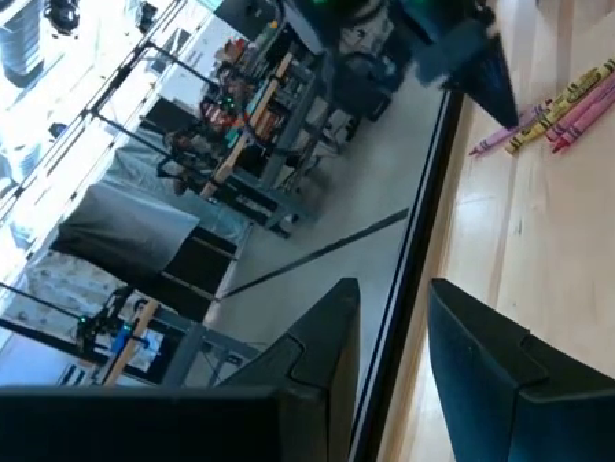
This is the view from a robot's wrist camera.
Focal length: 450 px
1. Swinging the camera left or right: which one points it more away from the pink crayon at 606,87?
left
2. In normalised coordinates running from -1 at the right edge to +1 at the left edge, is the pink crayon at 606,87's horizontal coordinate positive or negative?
negative
